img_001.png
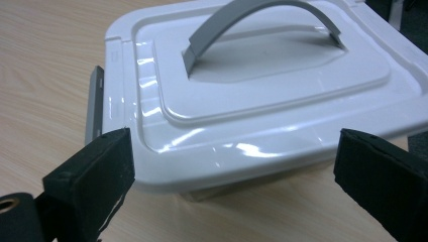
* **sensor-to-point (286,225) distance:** 21.9 cm
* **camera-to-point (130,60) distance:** 19.1 cm
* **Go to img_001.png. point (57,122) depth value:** 29.0 cm
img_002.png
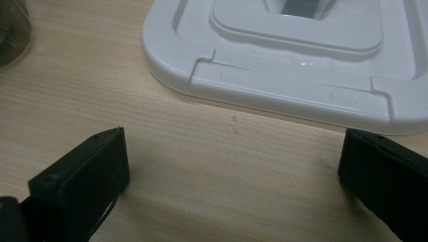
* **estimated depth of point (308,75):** 10.9 cm
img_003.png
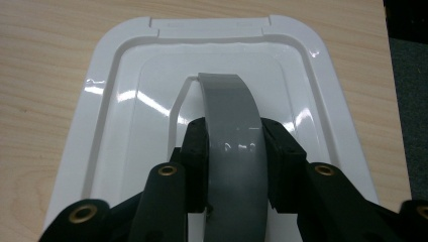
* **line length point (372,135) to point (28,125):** 22.6 cm
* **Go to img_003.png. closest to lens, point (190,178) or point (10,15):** point (190,178)
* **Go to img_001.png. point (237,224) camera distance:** 22.2 cm
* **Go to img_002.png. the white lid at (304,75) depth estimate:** 10.9 cm
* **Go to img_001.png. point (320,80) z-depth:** 17.1 cm
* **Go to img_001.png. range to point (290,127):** 15.1 cm
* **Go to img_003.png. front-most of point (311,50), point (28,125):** point (28,125)
